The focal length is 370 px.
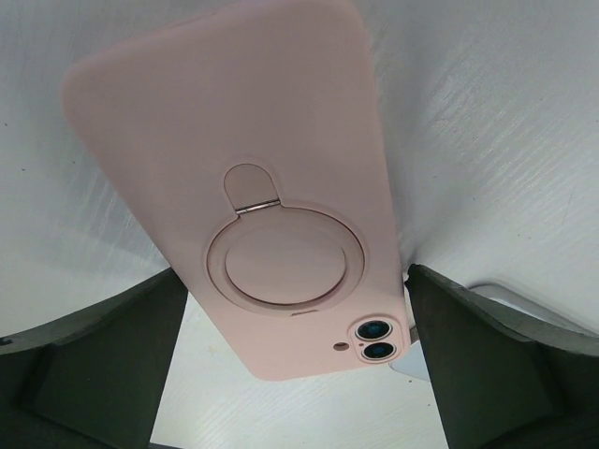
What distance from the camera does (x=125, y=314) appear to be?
0.098m

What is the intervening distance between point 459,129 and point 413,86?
21 millimetres

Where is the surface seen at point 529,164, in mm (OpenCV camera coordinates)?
(74, -22, 119)

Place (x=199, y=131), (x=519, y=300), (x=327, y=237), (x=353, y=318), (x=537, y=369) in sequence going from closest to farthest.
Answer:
(x=537, y=369) → (x=199, y=131) → (x=327, y=237) → (x=353, y=318) → (x=519, y=300)

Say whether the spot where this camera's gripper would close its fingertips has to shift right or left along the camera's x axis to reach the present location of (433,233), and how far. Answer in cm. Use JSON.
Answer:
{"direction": "right", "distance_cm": 5.1}

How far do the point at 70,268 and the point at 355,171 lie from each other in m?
0.119

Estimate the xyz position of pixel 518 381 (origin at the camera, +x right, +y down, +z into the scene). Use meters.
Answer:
(0.045, 0.031, 0.075)

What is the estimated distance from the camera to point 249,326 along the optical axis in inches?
5.72

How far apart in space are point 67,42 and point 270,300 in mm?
98

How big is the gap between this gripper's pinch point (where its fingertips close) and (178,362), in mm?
94

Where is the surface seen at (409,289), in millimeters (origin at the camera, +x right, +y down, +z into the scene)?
(44, 24, 150)

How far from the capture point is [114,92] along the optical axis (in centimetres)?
8.7

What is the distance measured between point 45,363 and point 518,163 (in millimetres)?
137

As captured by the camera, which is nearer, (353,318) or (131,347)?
(131,347)

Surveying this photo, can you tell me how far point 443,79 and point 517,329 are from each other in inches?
2.64

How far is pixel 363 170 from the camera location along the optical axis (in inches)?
4.07

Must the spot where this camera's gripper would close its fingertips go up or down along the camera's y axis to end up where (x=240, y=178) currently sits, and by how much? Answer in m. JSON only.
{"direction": "up", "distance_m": 0.032}

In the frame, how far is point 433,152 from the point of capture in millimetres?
115

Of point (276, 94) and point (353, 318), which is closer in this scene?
point (276, 94)

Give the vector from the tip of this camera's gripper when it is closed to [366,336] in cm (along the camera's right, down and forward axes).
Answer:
(2.8, 2.6, 0.2)

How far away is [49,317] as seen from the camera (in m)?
0.165

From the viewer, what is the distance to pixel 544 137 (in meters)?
0.112

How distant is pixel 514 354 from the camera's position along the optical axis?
7.6cm

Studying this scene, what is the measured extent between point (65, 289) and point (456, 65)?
167 millimetres

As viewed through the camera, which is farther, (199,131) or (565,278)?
(565,278)

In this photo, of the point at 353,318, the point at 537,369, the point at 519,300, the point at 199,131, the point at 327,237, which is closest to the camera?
the point at 537,369

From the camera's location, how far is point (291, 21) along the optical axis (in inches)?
3.09
